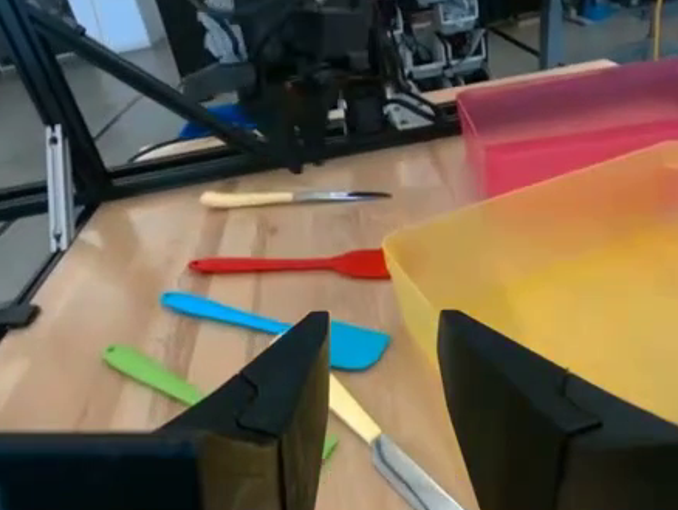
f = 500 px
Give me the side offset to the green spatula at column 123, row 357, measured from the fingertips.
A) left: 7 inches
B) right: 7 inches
A) left: 7 inches

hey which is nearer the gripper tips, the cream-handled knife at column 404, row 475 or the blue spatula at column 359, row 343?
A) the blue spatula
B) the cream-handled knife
B) the cream-handled knife

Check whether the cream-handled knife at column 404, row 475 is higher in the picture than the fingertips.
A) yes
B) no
B) no

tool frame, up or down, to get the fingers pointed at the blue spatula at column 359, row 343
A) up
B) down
B) down

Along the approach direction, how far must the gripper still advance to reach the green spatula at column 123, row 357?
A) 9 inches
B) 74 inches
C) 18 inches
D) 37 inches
A) 9 inches

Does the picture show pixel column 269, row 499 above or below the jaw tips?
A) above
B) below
B) below

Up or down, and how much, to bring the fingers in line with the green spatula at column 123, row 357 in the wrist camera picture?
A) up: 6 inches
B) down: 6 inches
B) down: 6 inches

